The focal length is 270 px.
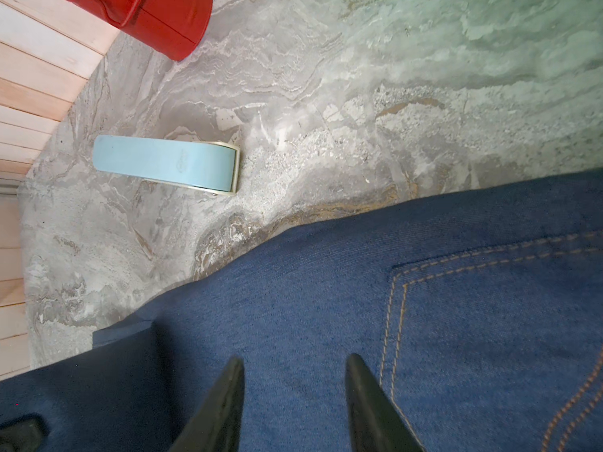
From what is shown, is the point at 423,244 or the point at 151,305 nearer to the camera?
the point at 423,244

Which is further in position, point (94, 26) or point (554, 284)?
point (94, 26)

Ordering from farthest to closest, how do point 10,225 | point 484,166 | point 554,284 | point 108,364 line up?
point 10,225
point 108,364
point 484,166
point 554,284

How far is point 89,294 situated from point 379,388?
501 mm

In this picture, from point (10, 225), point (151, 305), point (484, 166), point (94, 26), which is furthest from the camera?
point (10, 225)

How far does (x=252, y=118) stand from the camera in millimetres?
240

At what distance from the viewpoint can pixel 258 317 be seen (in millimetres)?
198

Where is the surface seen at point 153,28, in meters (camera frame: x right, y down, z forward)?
(-0.141, -0.175, 0.248)

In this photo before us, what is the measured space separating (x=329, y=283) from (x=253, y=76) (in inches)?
7.28

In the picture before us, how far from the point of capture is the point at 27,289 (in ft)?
1.965

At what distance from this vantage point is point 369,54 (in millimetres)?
183

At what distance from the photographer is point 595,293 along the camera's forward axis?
109 mm

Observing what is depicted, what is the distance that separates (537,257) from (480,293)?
0.028 meters

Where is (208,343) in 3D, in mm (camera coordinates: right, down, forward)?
(-78, 91, 225)

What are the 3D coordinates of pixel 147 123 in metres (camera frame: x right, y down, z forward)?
(-0.196, -0.121, 0.333)

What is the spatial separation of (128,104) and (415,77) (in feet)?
1.212

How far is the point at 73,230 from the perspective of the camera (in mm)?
458

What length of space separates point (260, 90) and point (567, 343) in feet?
0.815

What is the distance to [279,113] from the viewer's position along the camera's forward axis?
224 millimetres

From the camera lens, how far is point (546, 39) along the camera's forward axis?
0.446 ft

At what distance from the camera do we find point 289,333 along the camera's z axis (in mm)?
189

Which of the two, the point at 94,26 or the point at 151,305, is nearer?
the point at 151,305

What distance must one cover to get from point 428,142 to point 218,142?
18.7 centimetres
